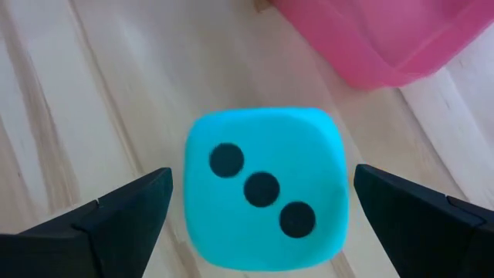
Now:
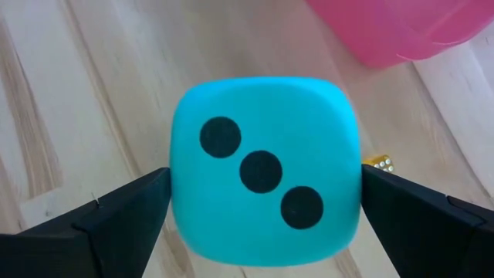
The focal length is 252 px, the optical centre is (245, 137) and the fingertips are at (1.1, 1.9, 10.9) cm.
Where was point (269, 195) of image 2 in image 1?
[269, 209]
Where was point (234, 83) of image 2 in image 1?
[238, 115]
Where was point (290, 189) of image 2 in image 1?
[287, 204]
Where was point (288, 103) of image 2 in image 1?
[284, 130]
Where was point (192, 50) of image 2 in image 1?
[196, 76]
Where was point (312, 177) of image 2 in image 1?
[306, 193]
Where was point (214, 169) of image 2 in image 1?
[221, 187]
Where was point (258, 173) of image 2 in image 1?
[259, 190]
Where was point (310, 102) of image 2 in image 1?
[302, 128]
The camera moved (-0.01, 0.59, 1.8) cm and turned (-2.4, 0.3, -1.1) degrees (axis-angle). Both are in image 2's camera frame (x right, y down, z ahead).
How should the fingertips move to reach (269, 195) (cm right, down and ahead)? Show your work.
In image 1: (269, 209)
Lens distortion: small
With the camera's turn undone = (269, 209) rotated by (2.4, -0.3, 1.1) degrees = (266, 198)
Shift in x = 266 - 269 = -3 px, too small to triangulate
Depth: about 10.2 cm
Right of the camera = (x - centre x) * depth / focal length = (269 - 245) * 10.2 / 252 = 1.0 cm
Down from the camera = (y - centre y) * depth / focal length = (195 - 137) * 10.2 / 252 = 2.3 cm
From the fingertips = (right, down, depth) - fingertips = (1.0, 2.3, 10.2) - (1.1, 1.9, 10.9) = (-0.1, 0.4, -0.7) cm
Between the fingers? yes
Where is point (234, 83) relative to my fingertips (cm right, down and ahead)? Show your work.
In image 1: (238, 115)
Lens distortion: small
With the camera's turn undone = (238, 115) rotated by (2.4, -0.3, 1.1) degrees = (237, 104)
Shift in y = 104 - 83 = 21 px
Pixels from centre = 104 - 137 = -33 px
Depth = (focal length * move down - pixels from centre * move ahead) / shift = (252 * 0.59 - (-33) * 1.8) / 21 = (148.68 - (-59.4)) / 21 = 208.08 / 21 = 9.9 cm
Right of the camera = (x - centre x) * depth / focal length = (234 - 245) * 9.9 / 252 = -0.4 cm
Down from the camera = (y - centre y) * depth / focal length = (83 - 137) * 9.9 / 252 = -2.1 cm
From the fingertips = (right, down, depth) - fingertips = (-0.4, -2.1, 9.9) - (1.1, 1.9, 10.9) = (-1.5, -4.0, -1.0) cm
Between the fingers? no
